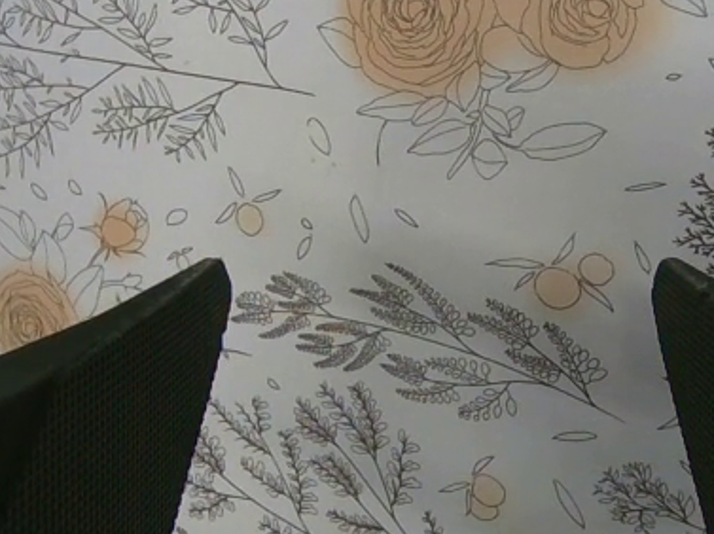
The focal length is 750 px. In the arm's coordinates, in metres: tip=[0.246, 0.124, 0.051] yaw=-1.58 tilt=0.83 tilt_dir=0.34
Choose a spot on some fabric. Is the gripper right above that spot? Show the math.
Fabric: pixel (442, 21)
Spot straight below the gripper: (497, 240)
Offset right in the picture ≈ -0.015 m
Offset up in the picture ≈ 0.055 m
Picture right, in the arm's axes = (cos(yaw), sin(yaw)) = (cos(-1.58), sin(-1.58)) = (-0.009, -1.000)
Picture up, in the arm's axes = (-sin(yaw), cos(yaw)) = (1.000, -0.009)
Move = offset right × picture right + offset up × picture up = -0.015 × (-0.009, -1.000) + 0.055 × (1.000, -0.009) = (0.055, 0.015) m
Goal = tip + move = (0.246, 0.124) + (0.055, 0.015) = (0.301, 0.139) m
Distance to move = √(0.055² + 0.015²) = 0.057 m
Lined up (within 0.02 m)? 0.057 ≥ 0.02, so no
